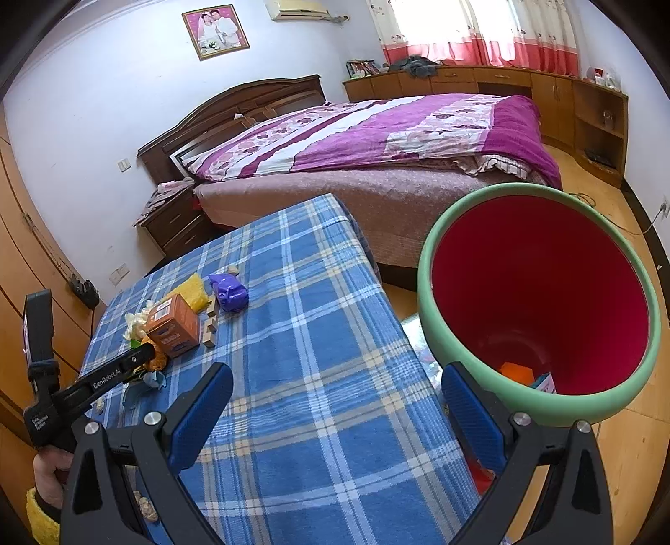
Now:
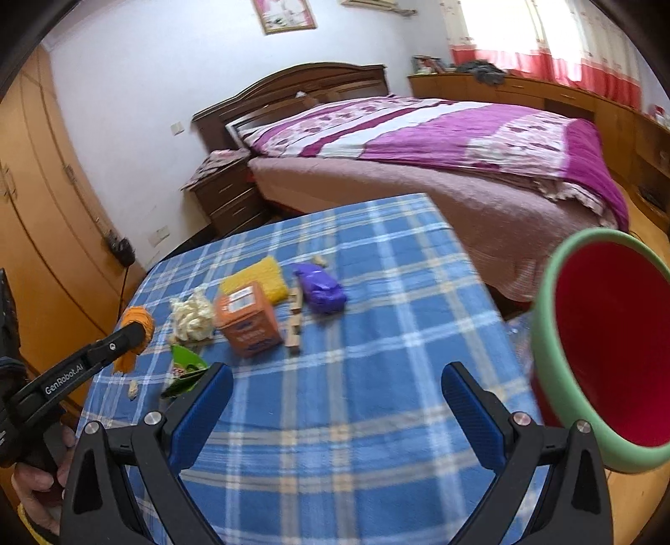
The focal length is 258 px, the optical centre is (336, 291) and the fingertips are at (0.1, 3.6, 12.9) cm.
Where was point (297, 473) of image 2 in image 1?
[211, 443]
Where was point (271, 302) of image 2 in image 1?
[194, 311]
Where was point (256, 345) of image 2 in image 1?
[178, 347]
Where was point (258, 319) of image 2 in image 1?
[172, 325]
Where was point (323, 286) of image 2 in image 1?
[227, 289]
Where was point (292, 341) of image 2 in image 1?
[205, 338]
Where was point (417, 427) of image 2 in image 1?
[298, 394]
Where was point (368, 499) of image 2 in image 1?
[262, 461]
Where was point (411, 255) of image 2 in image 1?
[307, 250]
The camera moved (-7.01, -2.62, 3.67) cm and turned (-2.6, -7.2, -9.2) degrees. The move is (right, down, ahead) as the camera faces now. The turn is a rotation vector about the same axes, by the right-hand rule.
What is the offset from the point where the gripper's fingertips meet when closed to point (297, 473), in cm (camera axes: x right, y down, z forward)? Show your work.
Match in image 1: (211, 443)
Lens distortion: noticeable, but triangulation still works here
Without the rotation = (211, 443) rotated by (2.6, 7.2, 9.2) degrees = (232, 402)
Parallax in y = 402 - 473 = -71 px
Pixels from centre = 402 - 291 = 111 px
Depth = (focal length * move down - pixels from centre * move ahead) / parallax = (258 * (-2.62) - 111 * 3.67) / (-71) = (-675.96 - 407.37) / (-71) = -1083.33 / (-71) = 15.3 cm
Right of the camera: about -2.8 cm
Down from the camera: about 13.3 cm
Offset = (right, down, depth) - fingertips = (-2.8, 13.3, 15.3) - (0.1, 3.6, 12.9) = (-2.9, 9.7, 2.4) cm
Between the fingers? no
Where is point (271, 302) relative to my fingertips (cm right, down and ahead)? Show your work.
Match in image 1: (194, 311)
Lens distortion: too large to triangulate
Depth by eye: about 27.2 cm
Right of the camera: about -7.0 cm
Down from the camera: about 1.2 cm
Offset = (right, down, depth) - fingertips = (-7.0, 1.2, 27.2) - (0.1, 3.6, 12.9) = (-7.1, -2.4, 14.3) cm
Between the fingers? no
